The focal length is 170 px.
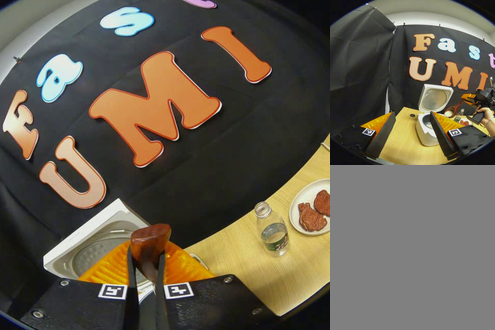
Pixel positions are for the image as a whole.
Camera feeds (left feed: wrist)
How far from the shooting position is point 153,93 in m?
0.48

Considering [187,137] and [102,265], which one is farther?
[187,137]

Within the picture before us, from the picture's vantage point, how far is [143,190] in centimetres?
57.8

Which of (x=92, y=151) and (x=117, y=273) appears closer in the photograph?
(x=117, y=273)

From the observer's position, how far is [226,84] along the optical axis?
45.3cm

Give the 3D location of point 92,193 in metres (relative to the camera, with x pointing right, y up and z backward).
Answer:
(-0.284, -0.131, -0.605)

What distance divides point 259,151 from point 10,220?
1131mm

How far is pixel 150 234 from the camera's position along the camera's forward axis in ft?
0.34

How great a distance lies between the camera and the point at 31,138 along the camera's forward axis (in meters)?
0.56

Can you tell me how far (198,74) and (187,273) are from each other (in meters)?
0.56

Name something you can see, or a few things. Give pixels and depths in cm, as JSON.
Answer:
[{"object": "spoon handle", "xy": [148, 250], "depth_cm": 10.0}]

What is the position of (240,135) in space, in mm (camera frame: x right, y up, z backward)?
(253, 110, -501)

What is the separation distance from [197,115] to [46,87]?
0.62 meters

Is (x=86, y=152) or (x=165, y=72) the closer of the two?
(x=165, y=72)

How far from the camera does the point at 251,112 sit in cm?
47.5

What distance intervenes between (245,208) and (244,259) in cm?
26.3

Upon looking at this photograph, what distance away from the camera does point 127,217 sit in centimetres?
22.4

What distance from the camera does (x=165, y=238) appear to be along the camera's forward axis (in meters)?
0.10
